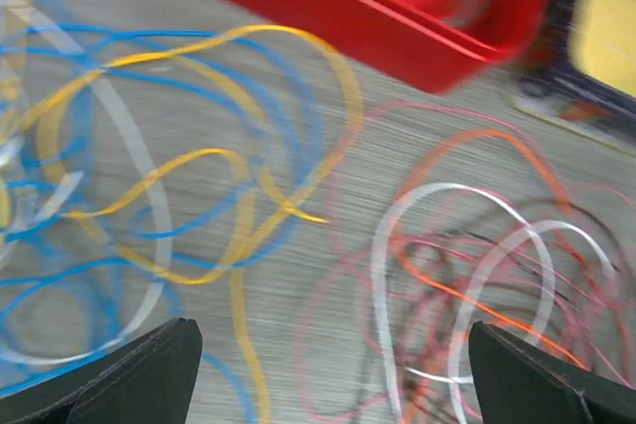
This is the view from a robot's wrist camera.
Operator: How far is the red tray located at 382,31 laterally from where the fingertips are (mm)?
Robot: It's 23mm to the right.
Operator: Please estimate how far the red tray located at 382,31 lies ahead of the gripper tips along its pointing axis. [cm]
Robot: 14.9cm forward.
